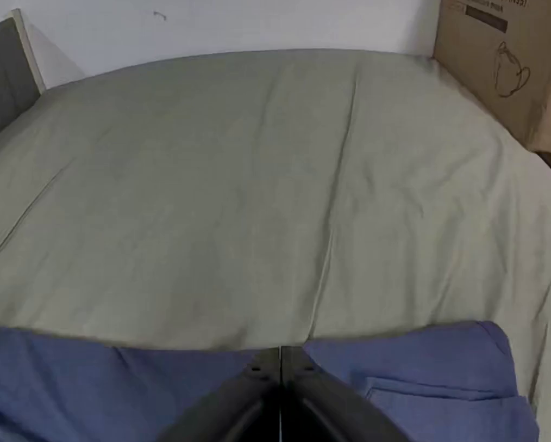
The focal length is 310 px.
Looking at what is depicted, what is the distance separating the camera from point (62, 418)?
0.648ft

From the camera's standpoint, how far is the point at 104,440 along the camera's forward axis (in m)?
0.189

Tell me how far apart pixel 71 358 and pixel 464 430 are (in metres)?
0.359

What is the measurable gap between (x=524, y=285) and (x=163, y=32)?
3.761 ft

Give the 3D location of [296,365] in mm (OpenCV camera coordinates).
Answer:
(6, 44, 87)

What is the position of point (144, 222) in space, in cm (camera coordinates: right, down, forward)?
(-16.6, 0.2, 37.0)

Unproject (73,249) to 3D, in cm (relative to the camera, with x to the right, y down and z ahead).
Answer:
(-26.0, 3.6, 34.3)

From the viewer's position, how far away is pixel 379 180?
1.319 ft

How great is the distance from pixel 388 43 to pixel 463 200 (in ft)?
2.536

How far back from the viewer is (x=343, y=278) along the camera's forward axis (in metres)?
0.297

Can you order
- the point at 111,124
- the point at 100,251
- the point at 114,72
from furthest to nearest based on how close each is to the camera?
1. the point at 114,72
2. the point at 111,124
3. the point at 100,251

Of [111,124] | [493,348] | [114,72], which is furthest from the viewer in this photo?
[114,72]

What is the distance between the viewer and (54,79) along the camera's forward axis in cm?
96.9

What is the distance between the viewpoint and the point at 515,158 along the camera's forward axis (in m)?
0.444

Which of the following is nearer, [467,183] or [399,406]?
[399,406]

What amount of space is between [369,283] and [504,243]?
0.644 feet

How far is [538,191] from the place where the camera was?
383 millimetres

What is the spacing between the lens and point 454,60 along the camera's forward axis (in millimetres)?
746

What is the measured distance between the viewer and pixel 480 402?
192 millimetres

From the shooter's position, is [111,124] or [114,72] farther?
[114,72]

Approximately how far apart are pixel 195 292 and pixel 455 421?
0.864 feet

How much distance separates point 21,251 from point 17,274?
0.045 metres

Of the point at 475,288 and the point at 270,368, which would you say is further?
the point at 475,288
